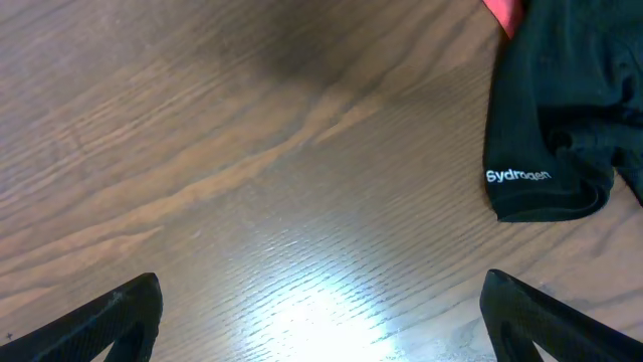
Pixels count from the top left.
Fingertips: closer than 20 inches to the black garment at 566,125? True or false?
True.

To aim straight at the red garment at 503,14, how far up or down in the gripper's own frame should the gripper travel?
3.3 inches up.

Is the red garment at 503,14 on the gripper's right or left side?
Right.

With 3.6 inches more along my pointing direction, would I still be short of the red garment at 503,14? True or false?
True.

